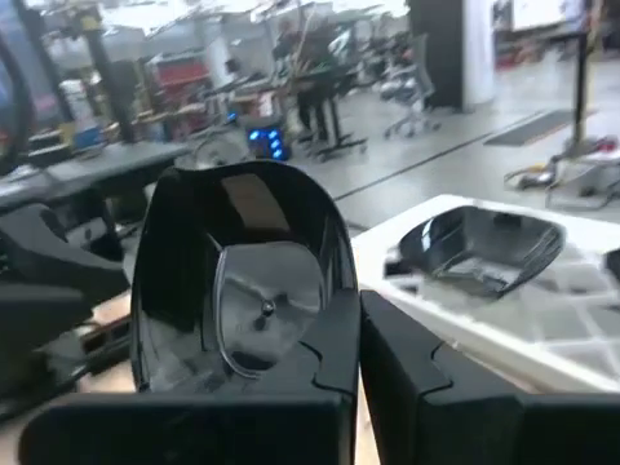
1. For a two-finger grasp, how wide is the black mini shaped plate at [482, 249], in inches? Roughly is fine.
3
